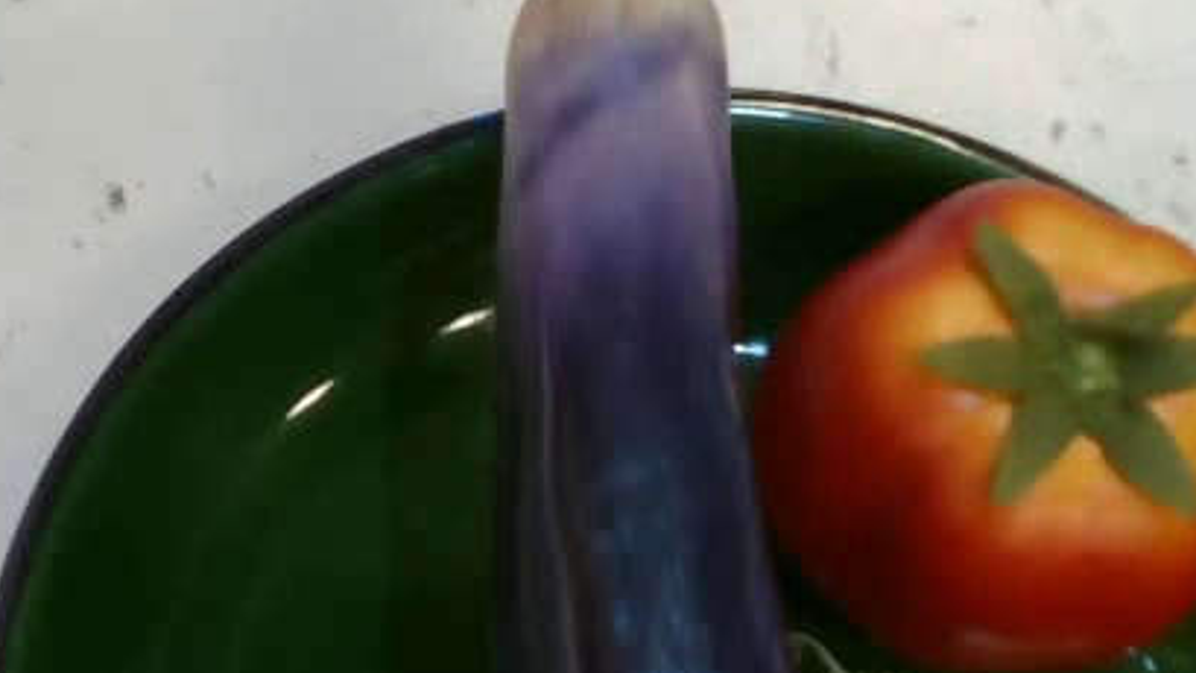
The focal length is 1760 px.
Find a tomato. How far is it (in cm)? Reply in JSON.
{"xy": [1019, 434], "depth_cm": 24.6}
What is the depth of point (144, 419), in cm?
28.3
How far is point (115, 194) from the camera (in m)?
0.329
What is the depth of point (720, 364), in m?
0.192
